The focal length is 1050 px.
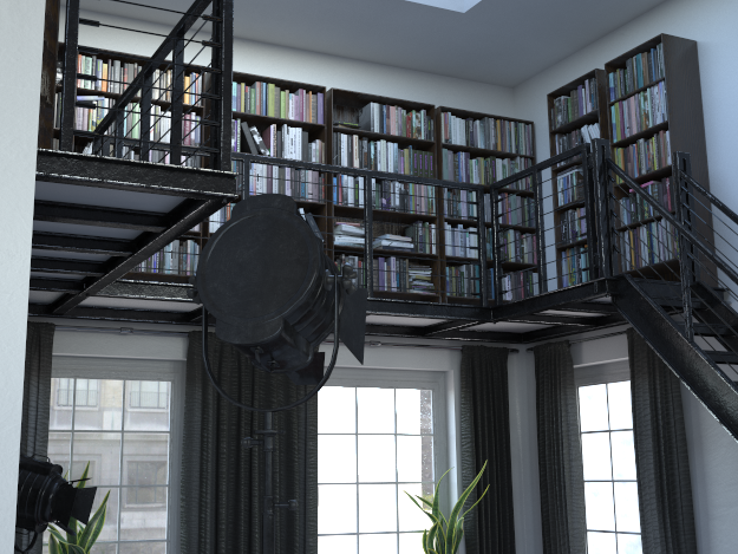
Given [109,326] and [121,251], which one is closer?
[121,251]

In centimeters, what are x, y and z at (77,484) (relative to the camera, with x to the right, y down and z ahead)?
(-170, 121, 609)

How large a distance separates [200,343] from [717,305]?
3.21 metres

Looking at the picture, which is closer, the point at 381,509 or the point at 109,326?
the point at 109,326

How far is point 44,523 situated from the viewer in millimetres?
5584

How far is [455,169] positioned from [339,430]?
2106 millimetres

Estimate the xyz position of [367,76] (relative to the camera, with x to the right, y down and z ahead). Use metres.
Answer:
(-0.01, -1.53, 7.92)

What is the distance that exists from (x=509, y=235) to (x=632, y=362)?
1.50 meters

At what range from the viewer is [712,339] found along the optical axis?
254 inches

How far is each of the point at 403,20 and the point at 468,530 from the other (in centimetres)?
364

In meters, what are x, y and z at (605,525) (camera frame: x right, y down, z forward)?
(1.65, 1.73, 7.41)

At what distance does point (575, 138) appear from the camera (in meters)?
7.36

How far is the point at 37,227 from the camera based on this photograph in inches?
177

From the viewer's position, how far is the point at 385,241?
7444 mm

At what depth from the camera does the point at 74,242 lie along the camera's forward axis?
465cm

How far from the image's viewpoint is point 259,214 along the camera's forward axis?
2.46 m

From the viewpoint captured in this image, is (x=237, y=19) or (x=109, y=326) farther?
(x=237, y=19)

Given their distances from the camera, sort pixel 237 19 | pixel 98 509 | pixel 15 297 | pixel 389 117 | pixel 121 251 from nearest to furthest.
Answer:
pixel 15 297, pixel 121 251, pixel 98 509, pixel 237 19, pixel 389 117

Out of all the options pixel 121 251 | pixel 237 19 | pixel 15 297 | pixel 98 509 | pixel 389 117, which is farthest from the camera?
pixel 389 117

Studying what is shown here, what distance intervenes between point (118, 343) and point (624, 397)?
3.45 metres

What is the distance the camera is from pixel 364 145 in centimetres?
750

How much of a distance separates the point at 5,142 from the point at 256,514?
16.8ft

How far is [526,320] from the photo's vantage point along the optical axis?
23.0 feet
